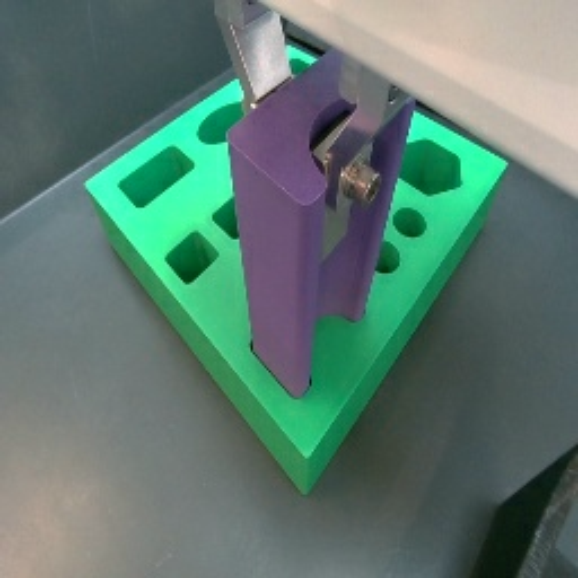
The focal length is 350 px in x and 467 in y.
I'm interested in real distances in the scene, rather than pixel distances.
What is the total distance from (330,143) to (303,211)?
0.03 m

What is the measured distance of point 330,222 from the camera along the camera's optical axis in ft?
0.42

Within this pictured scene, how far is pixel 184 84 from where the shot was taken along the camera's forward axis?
0.41 metres

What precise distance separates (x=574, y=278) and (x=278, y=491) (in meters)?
0.26

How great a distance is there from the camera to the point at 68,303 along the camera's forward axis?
0.904 feet

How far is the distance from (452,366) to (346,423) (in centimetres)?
9.0

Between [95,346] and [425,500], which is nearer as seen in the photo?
[425,500]

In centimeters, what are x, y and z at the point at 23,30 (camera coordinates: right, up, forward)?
(-22.2, 16.6, 29.9)

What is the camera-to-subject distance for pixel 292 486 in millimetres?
206

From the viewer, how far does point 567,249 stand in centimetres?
28.7

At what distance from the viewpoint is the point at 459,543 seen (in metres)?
0.19

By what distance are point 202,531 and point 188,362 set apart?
84 millimetres

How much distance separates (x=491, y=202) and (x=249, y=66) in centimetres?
24.4

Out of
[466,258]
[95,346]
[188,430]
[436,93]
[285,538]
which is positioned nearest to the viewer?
[436,93]

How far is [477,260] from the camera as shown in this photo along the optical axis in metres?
0.28

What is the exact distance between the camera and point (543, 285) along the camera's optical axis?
270mm

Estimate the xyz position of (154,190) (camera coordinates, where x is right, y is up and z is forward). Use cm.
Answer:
(-10.8, 6.2, 29.6)

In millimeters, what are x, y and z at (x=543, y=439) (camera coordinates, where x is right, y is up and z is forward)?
(160, -69, 214)

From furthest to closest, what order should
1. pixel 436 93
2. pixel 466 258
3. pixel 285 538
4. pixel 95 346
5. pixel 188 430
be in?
pixel 466 258, pixel 95 346, pixel 188 430, pixel 285 538, pixel 436 93

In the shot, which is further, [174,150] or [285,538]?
[174,150]

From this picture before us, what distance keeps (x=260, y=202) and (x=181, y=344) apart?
16.1 centimetres

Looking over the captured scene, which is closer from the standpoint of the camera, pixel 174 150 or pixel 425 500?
pixel 425 500

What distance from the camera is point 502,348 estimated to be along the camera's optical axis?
24.5cm
